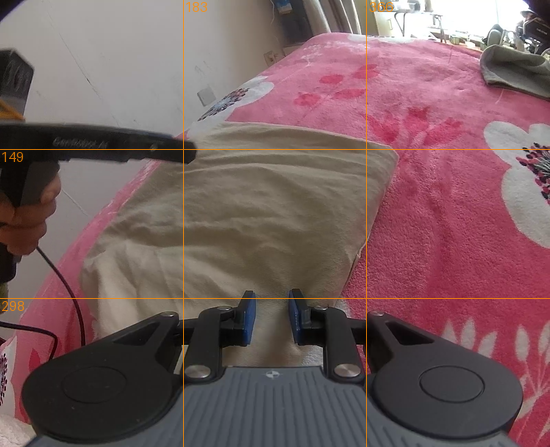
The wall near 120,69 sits 78.0 cm from the camera.
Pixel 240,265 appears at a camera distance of 17.2 cm.
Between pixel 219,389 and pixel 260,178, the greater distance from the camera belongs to pixel 260,178.
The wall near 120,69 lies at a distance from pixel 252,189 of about 109.7 cm.
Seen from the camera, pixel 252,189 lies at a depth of 20.1 cm.
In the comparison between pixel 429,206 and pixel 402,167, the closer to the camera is pixel 429,206.
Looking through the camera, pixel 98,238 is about 22.7 cm away.
